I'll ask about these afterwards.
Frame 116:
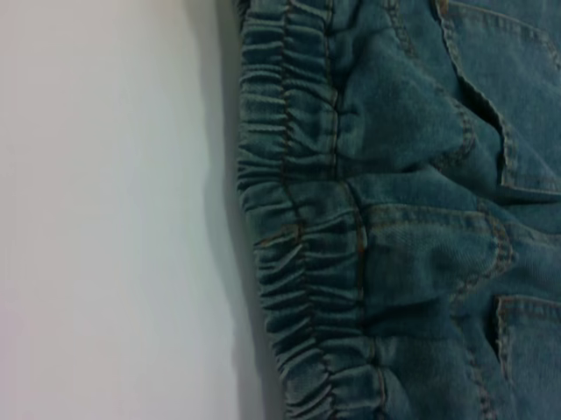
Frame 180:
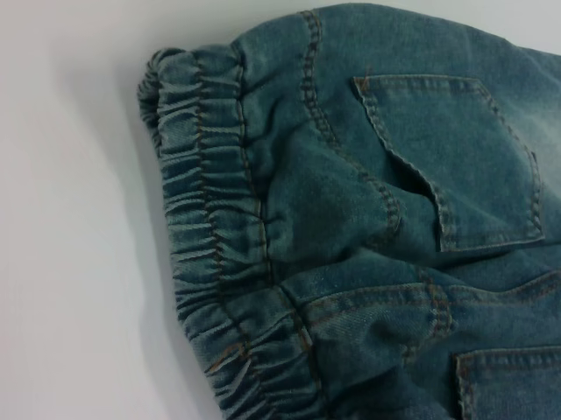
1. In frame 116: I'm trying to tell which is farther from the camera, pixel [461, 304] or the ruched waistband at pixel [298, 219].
pixel [461, 304]
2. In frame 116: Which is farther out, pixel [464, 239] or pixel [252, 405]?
pixel [464, 239]
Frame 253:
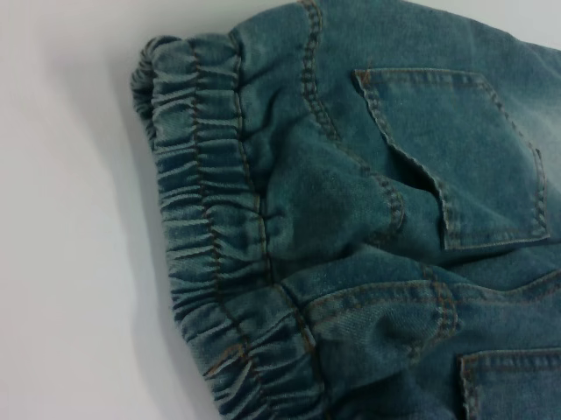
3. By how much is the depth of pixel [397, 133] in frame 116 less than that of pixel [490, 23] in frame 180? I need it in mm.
181 millimeters
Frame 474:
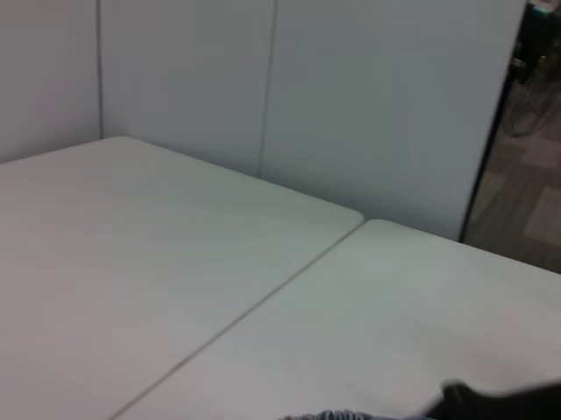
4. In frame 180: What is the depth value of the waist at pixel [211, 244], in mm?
219 millimeters
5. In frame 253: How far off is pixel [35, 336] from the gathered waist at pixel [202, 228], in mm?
69 millimeters
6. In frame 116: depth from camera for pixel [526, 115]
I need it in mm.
316 millimeters
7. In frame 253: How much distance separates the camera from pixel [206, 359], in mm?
199 millimeters
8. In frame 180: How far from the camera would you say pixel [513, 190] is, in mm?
338 millimeters
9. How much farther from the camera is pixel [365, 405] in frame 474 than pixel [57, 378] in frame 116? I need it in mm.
351 millimeters
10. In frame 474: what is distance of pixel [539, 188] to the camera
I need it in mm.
2905 millimeters
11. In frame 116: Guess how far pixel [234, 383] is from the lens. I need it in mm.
184 millimeters
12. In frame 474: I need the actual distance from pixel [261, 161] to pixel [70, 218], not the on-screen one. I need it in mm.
396 millimeters
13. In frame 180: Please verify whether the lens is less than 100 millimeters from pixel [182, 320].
no
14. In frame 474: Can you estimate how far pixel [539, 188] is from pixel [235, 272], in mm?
2664 millimeters
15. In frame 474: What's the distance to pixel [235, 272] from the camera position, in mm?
698 millimeters
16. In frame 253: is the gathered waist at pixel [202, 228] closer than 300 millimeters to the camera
yes
